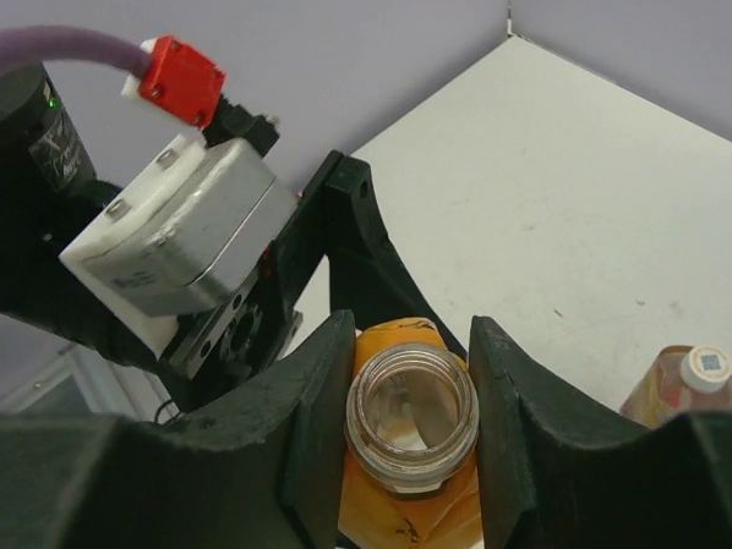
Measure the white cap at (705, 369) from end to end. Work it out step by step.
Actual size ≈ 3.2 cm
Endpoints: (705, 346), (705, 393)
Apparent size = 393 − 346 = 47 px
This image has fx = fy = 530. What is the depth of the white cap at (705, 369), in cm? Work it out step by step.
Distance from the camera = focal length × actual size ÷ apparent size = 530 × 3.2 ÷ 47 = 36.1 cm
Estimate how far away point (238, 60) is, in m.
0.599
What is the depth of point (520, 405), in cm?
8.2
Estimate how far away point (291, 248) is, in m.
0.205
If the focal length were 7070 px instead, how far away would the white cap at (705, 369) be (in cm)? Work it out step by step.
Distance from the camera = focal length × actual size ÷ apparent size = 7070 × 3.2 ÷ 47 = 481.4 cm
